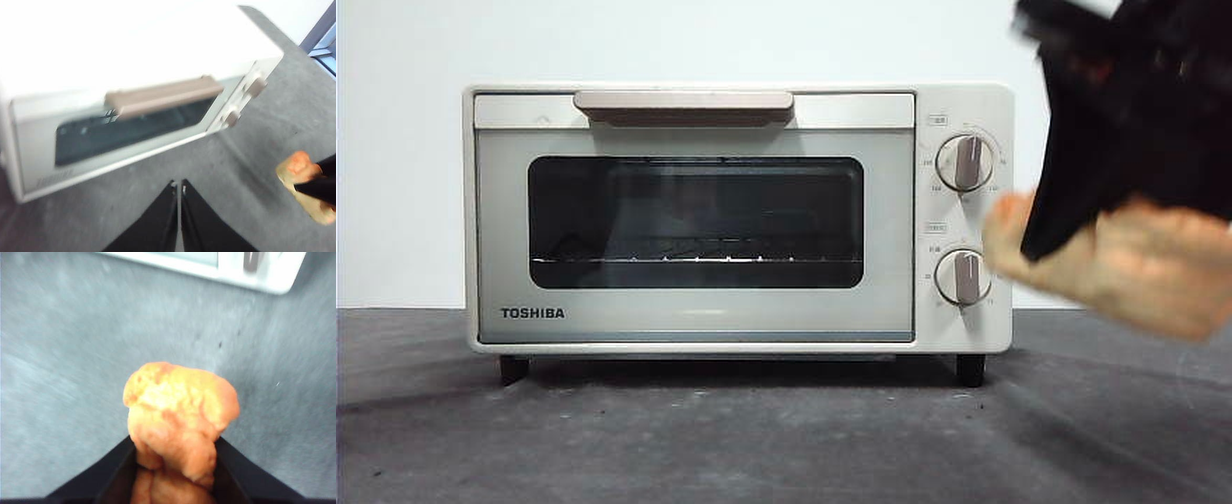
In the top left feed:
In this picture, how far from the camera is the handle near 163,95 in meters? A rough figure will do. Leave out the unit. 0.27
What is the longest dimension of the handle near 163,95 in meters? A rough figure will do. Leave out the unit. 0.13
